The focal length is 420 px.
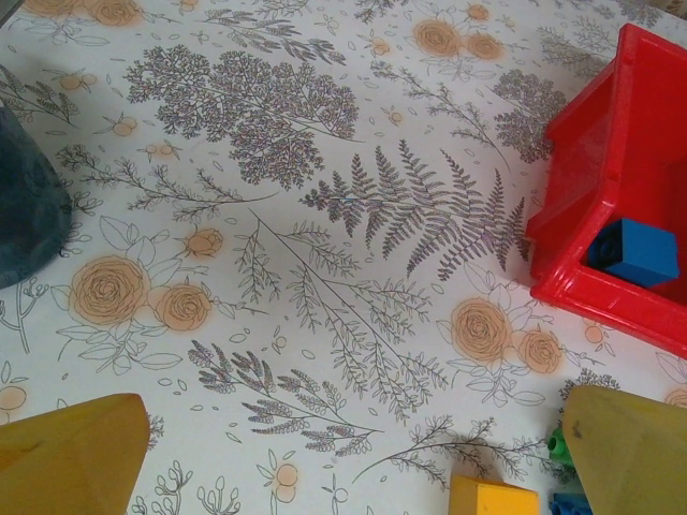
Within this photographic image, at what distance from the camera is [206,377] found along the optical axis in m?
0.221

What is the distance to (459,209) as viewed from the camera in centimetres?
28.7

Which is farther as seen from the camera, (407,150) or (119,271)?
(407,150)

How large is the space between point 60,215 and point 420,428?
224 mm

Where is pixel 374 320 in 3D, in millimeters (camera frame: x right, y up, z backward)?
(16, -37, -249)

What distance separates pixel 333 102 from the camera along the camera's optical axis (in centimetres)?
29.9

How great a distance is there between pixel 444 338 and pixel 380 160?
12.7 centimetres

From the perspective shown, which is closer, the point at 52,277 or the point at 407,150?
the point at 52,277

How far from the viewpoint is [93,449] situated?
7.7cm

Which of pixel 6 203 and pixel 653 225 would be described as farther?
pixel 653 225

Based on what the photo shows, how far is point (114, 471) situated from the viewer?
83 millimetres

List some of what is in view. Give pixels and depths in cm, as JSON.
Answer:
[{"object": "cup", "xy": [27, 203], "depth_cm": 18.6}]

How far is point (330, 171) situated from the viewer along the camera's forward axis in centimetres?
27.9

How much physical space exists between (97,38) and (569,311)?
0.367 m

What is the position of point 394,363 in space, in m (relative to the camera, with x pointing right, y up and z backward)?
(0.027, -0.061, -0.242)

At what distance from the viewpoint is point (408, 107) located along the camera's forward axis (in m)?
0.310

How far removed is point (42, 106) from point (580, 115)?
350 millimetres

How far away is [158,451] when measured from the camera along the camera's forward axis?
20.5cm
